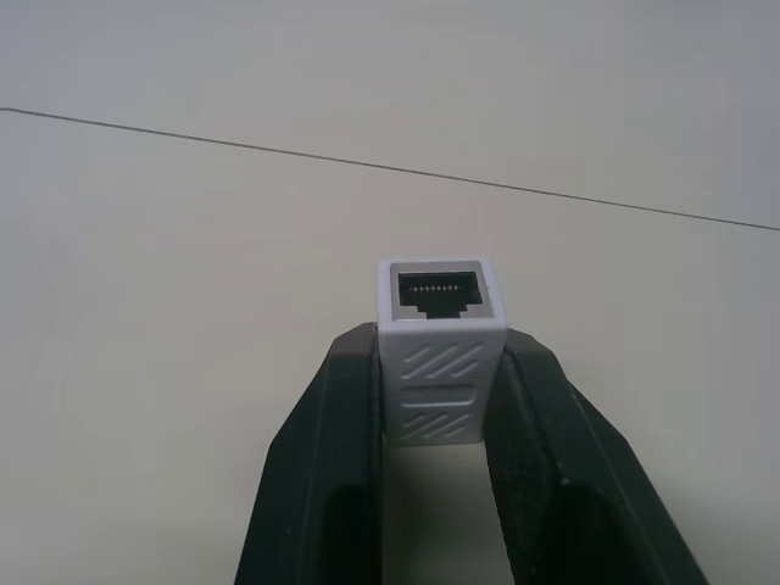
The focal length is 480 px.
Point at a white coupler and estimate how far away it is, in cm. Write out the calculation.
Pixel: (439, 341)
Edge pixels: (379, 353), (500, 351)
Size in pixels = √((500 - 379)² + (353 - 351)²) = 121 px
Real size ≈ 2.0 cm
Depth = focal length · real size / size in pixels = 480 · 2.0 / 121 = 7.9 cm
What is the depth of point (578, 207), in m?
0.16
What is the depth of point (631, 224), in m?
0.15
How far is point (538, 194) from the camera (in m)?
0.17
